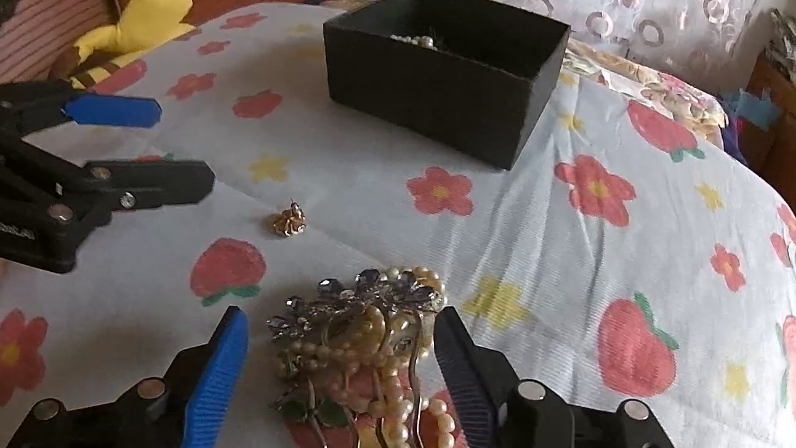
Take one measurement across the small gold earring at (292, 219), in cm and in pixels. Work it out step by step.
Actual size ≈ 1.8 cm
Edge pixels: (272, 234), (304, 212)
Apparent size = √((304 − 272)² + (234 − 212)²) = 39 px
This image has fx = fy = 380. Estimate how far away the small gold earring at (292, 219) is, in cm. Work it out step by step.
Distance = focal length × actual size ÷ apparent size = 380 × 1.8 ÷ 39 = 17.5 cm
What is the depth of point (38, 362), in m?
0.127
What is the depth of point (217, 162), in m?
0.209
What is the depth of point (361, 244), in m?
0.165
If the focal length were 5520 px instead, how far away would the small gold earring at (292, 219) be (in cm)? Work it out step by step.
Distance = focal length × actual size ÷ apparent size = 5520 × 1.8 ÷ 39 = 254.8 cm
